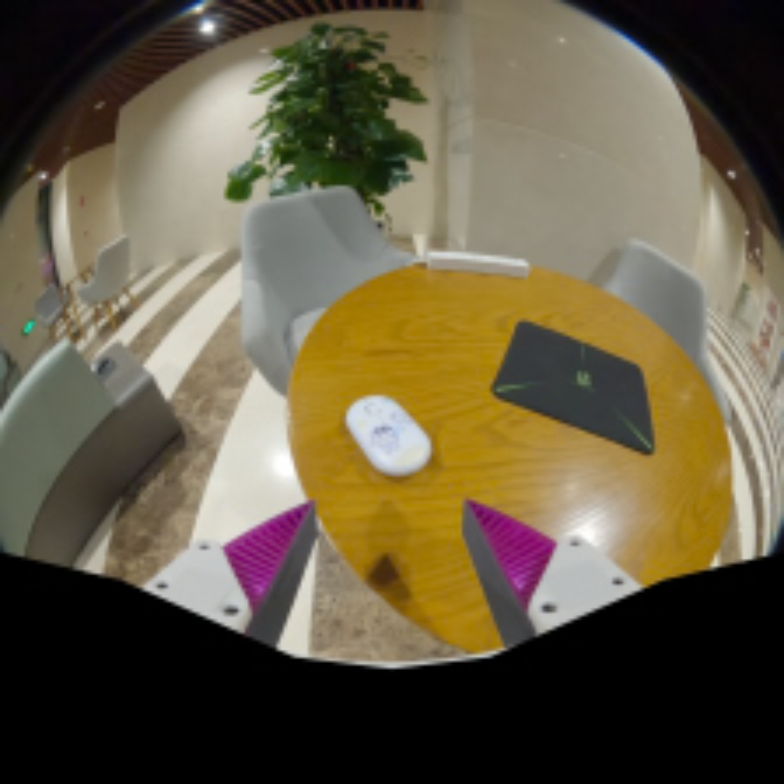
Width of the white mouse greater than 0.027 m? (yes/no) yes
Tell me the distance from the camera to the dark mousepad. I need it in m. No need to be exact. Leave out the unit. 0.38
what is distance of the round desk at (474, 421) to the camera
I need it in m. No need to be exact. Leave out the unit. 0.33
